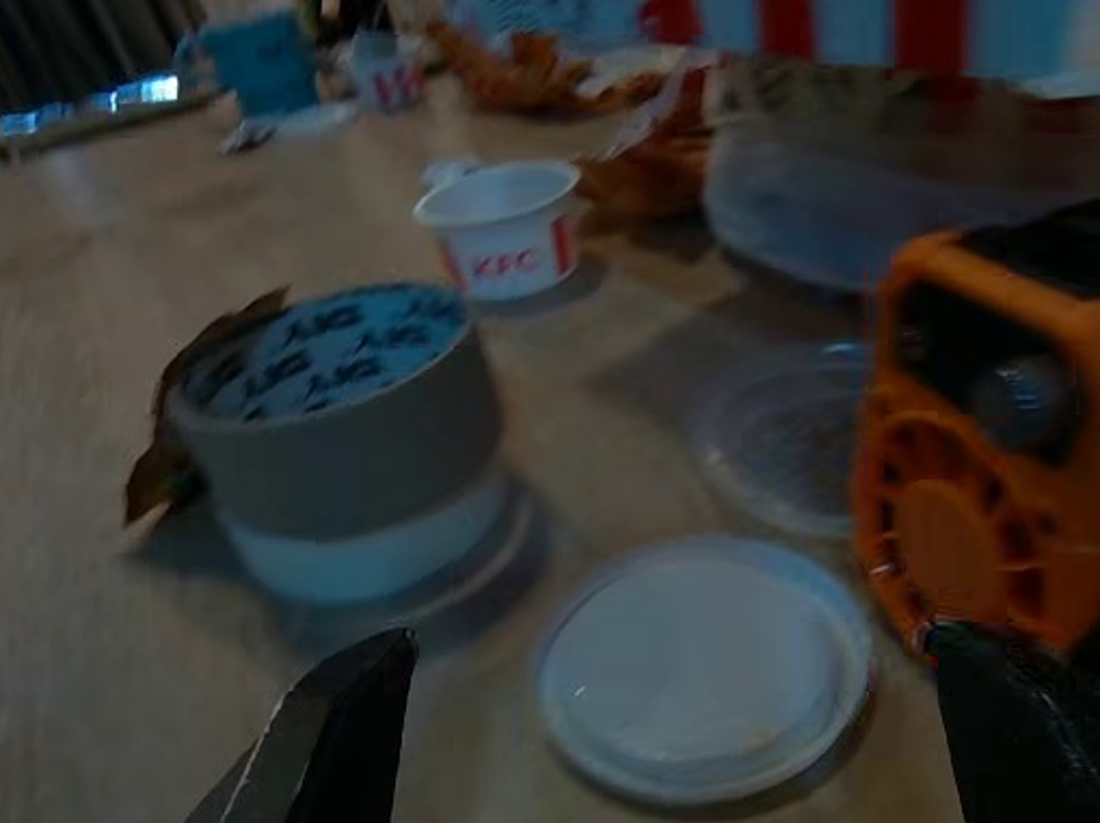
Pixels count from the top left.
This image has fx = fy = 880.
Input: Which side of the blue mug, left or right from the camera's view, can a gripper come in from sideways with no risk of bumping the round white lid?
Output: Left.
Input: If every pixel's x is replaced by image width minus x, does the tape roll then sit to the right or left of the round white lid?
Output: Right.
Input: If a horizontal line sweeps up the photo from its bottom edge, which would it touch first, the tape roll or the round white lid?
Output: The round white lid.
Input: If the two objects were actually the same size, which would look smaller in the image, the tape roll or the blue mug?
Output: The blue mug.
